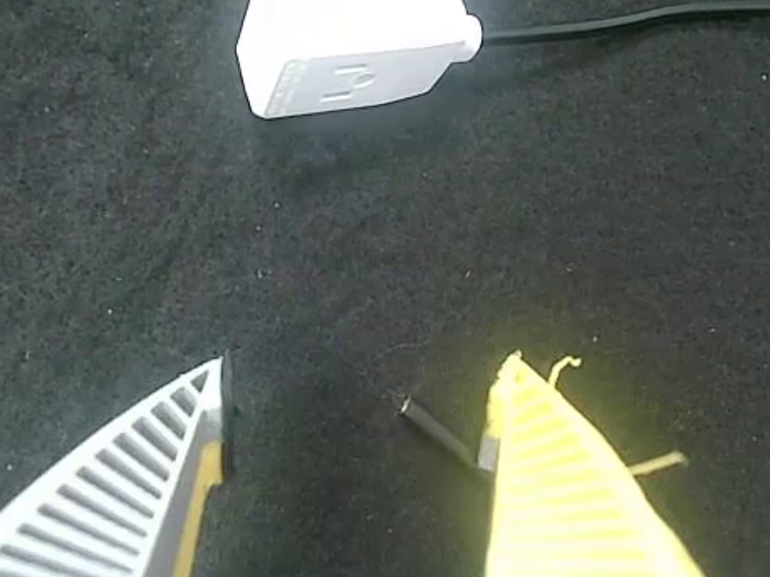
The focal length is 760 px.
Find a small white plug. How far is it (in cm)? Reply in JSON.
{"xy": [332, 41], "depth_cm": 17.0}
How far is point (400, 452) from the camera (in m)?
0.176
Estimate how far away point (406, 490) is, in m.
0.174
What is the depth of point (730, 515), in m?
0.185
